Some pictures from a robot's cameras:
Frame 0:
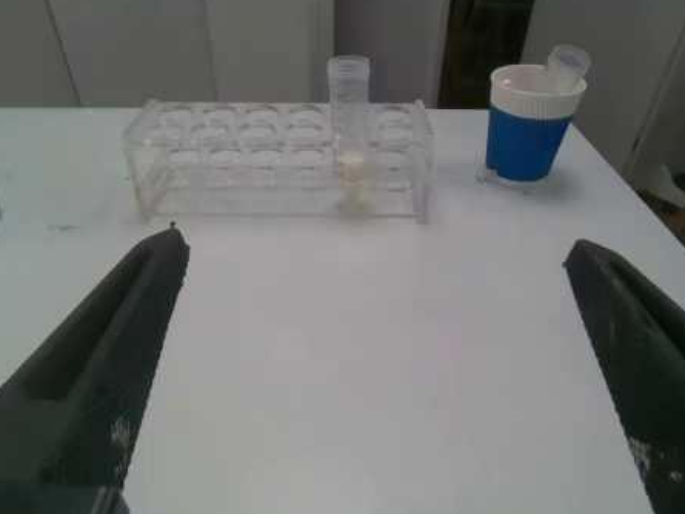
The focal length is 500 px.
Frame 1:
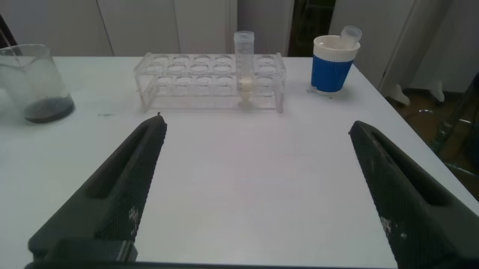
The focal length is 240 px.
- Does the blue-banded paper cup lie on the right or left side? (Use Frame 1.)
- right
